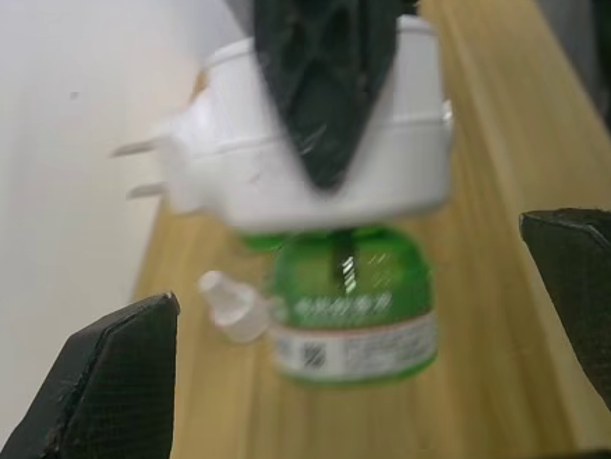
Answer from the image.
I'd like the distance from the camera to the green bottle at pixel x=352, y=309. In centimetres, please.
~11.8 centimetres
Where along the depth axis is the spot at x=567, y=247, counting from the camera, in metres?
~0.090 metres
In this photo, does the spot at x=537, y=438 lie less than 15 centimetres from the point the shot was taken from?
No
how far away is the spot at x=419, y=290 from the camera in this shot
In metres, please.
~0.119 metres
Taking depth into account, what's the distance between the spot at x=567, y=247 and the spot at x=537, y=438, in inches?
~5.4 inches
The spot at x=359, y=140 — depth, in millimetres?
~103 millimetres
